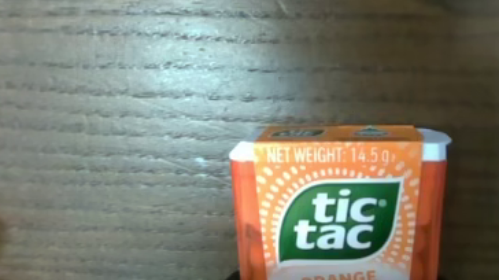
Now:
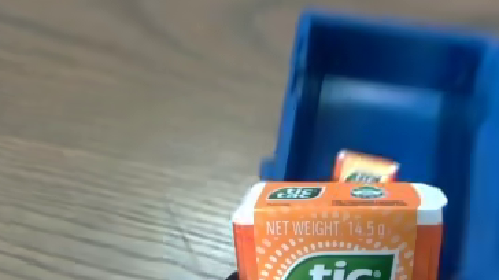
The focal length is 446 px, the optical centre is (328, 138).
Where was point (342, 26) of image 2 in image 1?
out of view
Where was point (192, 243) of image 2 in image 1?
out of view
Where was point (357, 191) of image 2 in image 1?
moved
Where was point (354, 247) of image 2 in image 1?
moved
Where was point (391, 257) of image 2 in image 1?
moved
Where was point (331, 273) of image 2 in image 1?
moved
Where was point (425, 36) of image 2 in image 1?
out of view
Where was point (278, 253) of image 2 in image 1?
moved
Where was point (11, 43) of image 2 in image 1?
out of view
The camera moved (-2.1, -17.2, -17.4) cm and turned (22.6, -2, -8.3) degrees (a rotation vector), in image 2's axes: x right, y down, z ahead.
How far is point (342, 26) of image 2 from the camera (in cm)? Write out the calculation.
Same point in image 1: out of view, so can't triangulate
Depth ~ 23.5 cm
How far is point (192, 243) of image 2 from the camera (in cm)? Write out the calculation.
Same point in image 1: out of view, so can't triangulate
Depth ~ 28.9 cm
